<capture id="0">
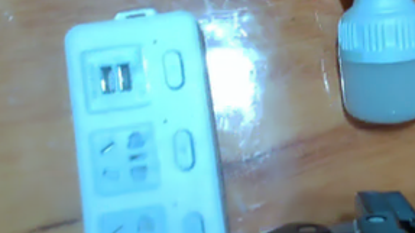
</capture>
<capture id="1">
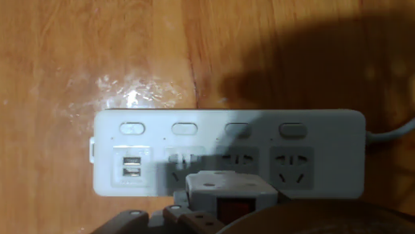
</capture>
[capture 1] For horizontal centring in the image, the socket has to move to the left.
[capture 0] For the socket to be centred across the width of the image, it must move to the right.
